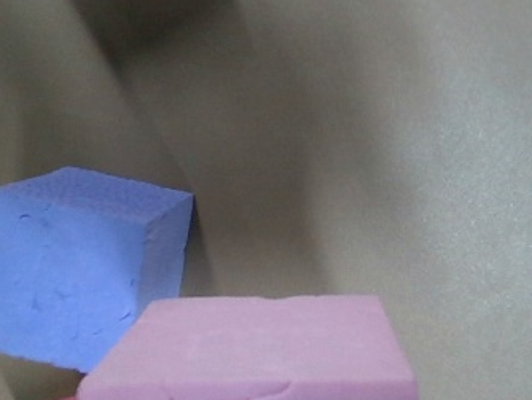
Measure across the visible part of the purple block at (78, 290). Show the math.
True span ≈ 8.2 cm
Endpoints: (66, 368), (97, 171)
Apparent span = √((97 − 66)² + (368 − 171)²) = 199 px
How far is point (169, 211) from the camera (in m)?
0.240
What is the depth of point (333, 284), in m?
0.271
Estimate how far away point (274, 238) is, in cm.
27.1
